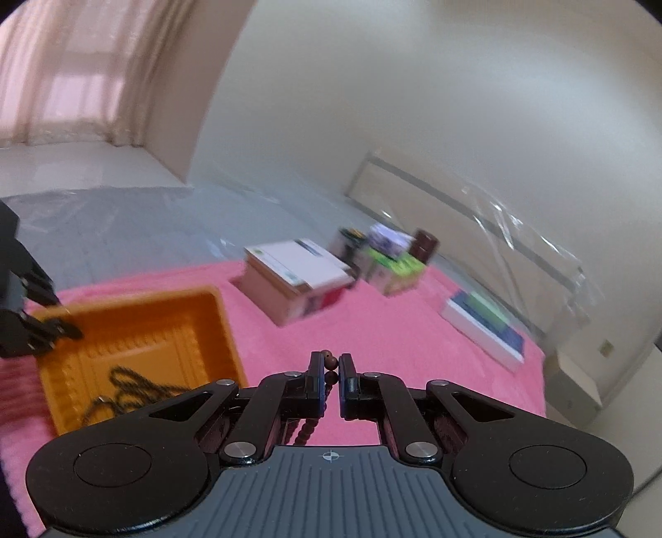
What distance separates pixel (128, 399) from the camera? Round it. The camera is 13 in from pixel (128, 399).
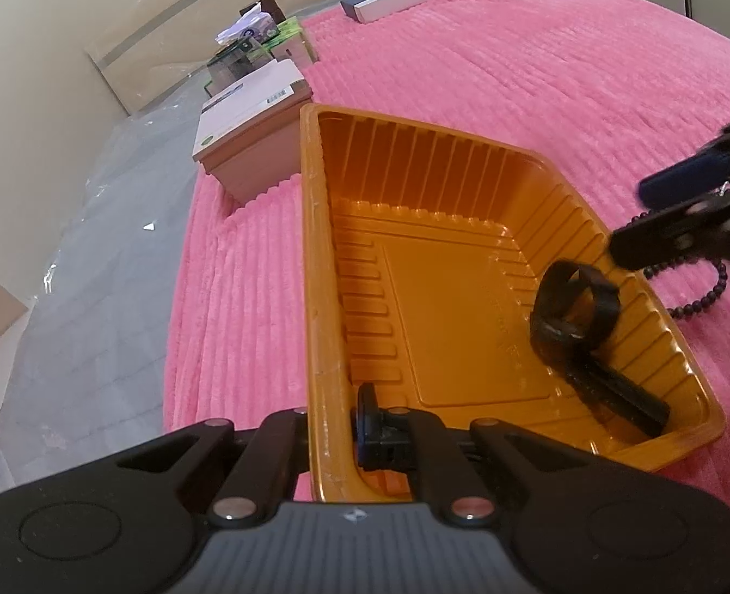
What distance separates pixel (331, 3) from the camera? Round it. The camera is 51 in from pixel (331, 3).
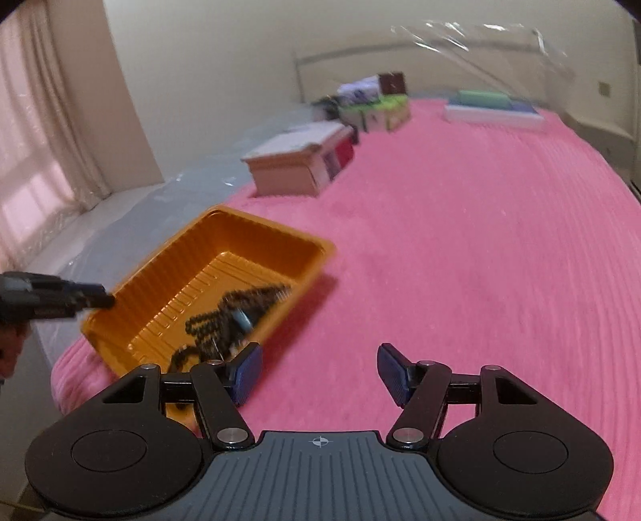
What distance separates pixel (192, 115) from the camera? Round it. The camera is 45 in from pixel (192, 115).
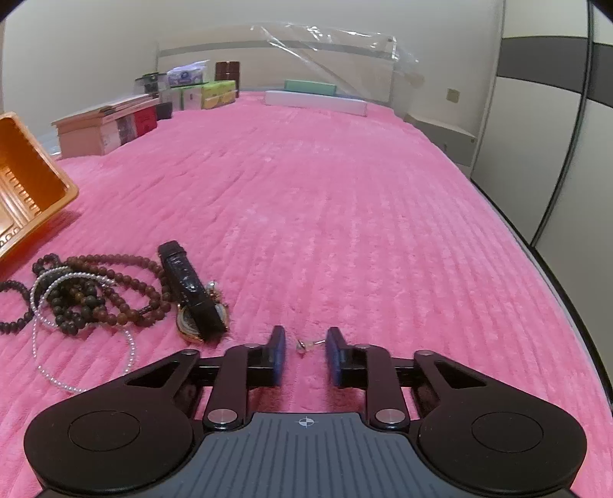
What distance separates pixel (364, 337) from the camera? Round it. The camera is 7 in from pixel (364, 337).
